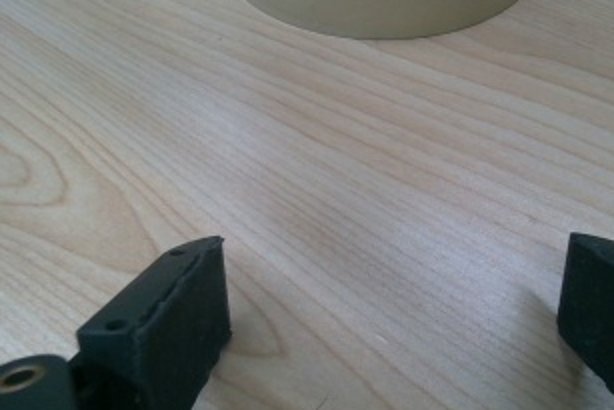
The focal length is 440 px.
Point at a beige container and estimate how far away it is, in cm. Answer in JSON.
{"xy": [385, 11], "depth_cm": 14.1}
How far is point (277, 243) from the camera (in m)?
0.111
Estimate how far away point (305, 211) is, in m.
0.116
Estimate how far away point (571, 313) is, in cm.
8.6
